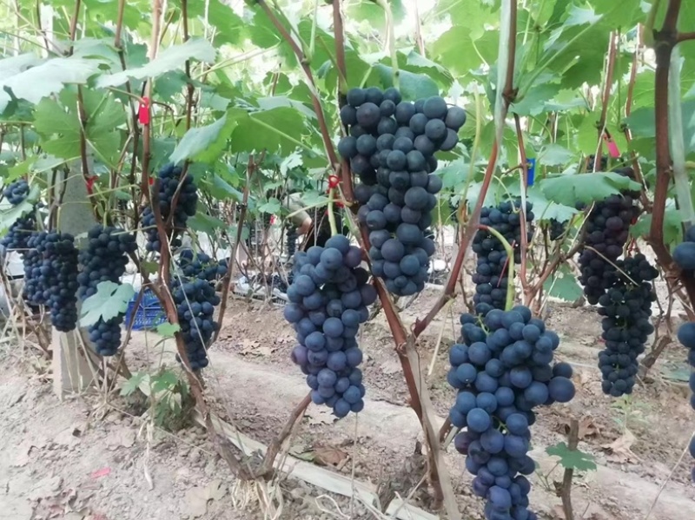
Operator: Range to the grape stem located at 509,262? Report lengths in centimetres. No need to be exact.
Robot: That's 71 centimetres.
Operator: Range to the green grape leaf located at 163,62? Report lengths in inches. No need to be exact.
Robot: 32 inches or so.
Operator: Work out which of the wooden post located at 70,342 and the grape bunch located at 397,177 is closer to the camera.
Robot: It looks like the grape bunch is nearer.
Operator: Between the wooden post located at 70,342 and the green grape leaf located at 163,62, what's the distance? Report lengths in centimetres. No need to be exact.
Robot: It comes to 81 centimetres.
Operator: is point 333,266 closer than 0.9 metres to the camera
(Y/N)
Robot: Y
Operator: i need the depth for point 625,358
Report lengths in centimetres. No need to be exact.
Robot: Estimated at 110 centimetres.
